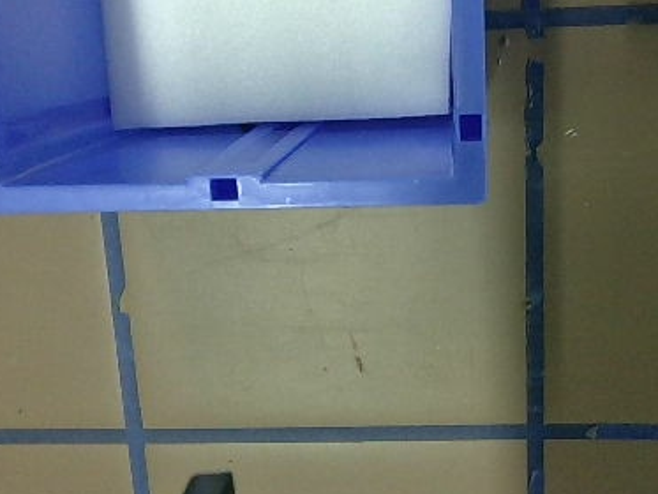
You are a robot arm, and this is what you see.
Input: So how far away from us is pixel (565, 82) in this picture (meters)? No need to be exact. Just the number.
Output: 0.42
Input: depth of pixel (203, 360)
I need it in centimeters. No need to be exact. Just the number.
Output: 50
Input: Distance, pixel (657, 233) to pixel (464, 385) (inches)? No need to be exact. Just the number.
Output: 6
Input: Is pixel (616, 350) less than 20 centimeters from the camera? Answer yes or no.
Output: no
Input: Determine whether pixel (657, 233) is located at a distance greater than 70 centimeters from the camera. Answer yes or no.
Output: no
